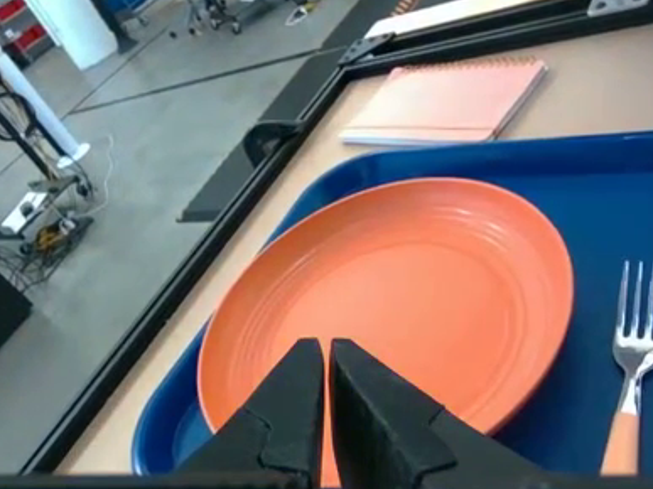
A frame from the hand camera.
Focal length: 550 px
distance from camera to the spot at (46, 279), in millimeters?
Its depth is about 2954 millimeters.
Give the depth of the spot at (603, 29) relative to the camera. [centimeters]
Estimated at 57.7 centimeters.
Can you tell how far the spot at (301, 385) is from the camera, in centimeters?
8.1 centimeters, roughly.
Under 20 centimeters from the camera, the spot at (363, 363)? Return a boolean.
true
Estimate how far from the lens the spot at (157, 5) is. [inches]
237.2 inches, roughly.
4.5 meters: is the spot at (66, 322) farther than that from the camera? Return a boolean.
false
